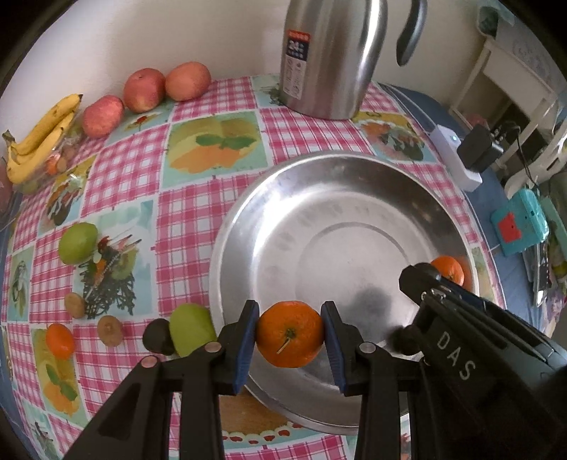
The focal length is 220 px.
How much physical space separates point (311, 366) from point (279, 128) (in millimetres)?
250

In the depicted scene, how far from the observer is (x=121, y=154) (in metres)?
0.206

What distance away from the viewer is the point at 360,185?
0.199 metres

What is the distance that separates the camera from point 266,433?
123 millimetres

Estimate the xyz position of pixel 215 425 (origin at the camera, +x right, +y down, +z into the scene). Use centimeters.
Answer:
(-2.0, 4.8, 4.2)

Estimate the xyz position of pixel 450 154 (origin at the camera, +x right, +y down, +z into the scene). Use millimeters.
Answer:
(245, -143, 236)

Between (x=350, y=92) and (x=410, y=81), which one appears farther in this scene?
(x=410, y=81)

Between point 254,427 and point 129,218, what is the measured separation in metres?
0.224

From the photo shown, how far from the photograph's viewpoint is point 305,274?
0.173 m

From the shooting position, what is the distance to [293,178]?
0.584ft

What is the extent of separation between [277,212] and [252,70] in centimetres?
31.3

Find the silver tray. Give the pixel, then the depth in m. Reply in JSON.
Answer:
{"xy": [293, 197], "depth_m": 0.187}

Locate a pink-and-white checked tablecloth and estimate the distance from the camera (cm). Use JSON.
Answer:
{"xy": [198, 209], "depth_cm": 18.7}

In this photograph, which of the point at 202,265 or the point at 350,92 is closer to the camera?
the point at 202,265

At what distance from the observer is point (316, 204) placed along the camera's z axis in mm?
195

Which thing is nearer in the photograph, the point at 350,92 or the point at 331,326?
the point at 331,326

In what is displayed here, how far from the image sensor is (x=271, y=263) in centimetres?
17.2

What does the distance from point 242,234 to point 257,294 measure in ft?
0.153

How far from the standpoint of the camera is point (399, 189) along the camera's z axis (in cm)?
19.2

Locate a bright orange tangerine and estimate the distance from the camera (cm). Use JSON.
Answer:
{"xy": [289, 333], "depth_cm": 9.7}
